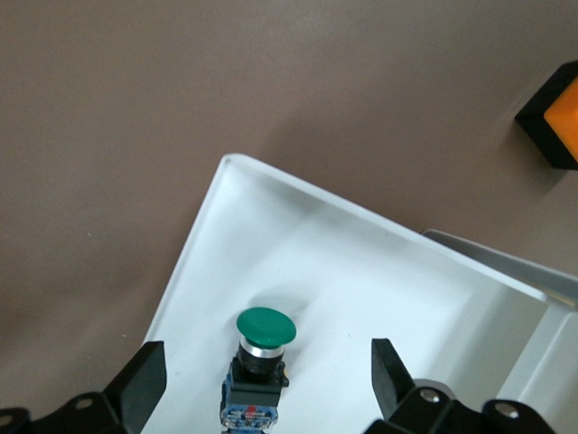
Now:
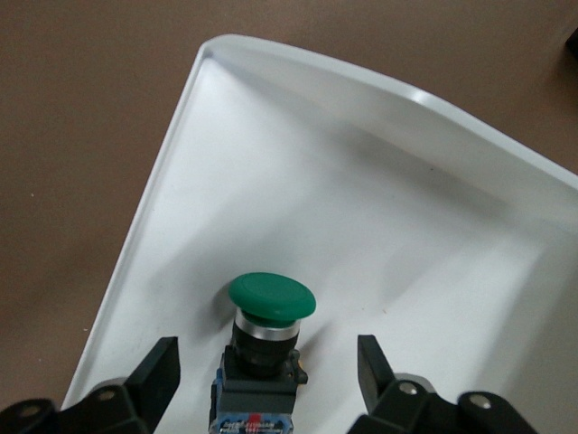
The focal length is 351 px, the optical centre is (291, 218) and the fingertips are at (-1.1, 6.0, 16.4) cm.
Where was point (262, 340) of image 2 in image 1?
[258, 357]
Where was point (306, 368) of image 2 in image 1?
[289, 375]
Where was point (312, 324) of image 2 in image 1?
[295, 343]
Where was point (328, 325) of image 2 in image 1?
[308, 344]
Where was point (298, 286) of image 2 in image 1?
[285, 320]
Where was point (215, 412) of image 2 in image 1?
[225, 403]
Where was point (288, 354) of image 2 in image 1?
[276, 366]
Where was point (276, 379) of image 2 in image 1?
[267, 383]
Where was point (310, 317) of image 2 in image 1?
[292, 342]
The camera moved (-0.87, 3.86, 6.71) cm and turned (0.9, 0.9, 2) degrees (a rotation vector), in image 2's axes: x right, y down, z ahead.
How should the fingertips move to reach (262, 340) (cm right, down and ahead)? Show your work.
Same point in image 1: (258, 357)
Lens distortion: small
Without the rotation = (258, 357) rotated by (-0.9, -0.9, -2) degrees = (257, 365)
Disparity in y = 365 − 340 = 25 px
Pixels from centre = 365 − 218 = 147 px
Depth = (focal length × move down − pixels from centre × move ahead) / disparity = (351 × 3.86 − 147 × 6.71) / 25 = (1354.86 − 986.37) / 25 = 368.49 / 25 = 14.7 cm
Right of the camera = (x − centre x) × depth / focal length = (262 − 291) × 14.7 / 351 = -1.2 cm
Down from the camera = (y − centre y) × depth / focal length = (340 − 218) × 14.7 / 351 = 5.1 cm
From the fingertips = (right, down, depth) − fingertips = (-1.2, 5.1, 14.7) − (-1.1, 6.0, 16.4) = (-0.1, -0.9, -1.7) cm
Between the fingers? maybe
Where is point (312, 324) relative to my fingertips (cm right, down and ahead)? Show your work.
Same point in image 1: (295, 343)
Lens distortion: small
Without the rotation = (295, 343) rotated by (-0.9, -0.9, -2) degrees = (294, 349)
Disparity in y = 349 − 324 = 25 px
Pixels from centre = 349 − 218 = 131 px
Depth = (focal length × move down − pixels from centre × move ahead) / disparity = (351 × 3.86 − 131 × 6.71) / 25 = (1354.86 − 879.01) / 25 = 475.85 / 25 = 19.0 cm
Right of the camera = (x − centre x) × depth / focal length = (312 − 291) × 19.0 / 351 = 1.1 cm
Down from the camera = (y − centre y) × depth / focal length = (324 − 218) × 19.0 / 351 = 5.7 cm
From the fingertips = (right, down, depth) − fingertips = (1.1, 5.7, 19.0) − (-1.1, 6.0, 16.4) = (2.2, -0.3, 2.6) cm
Between the fingers? no
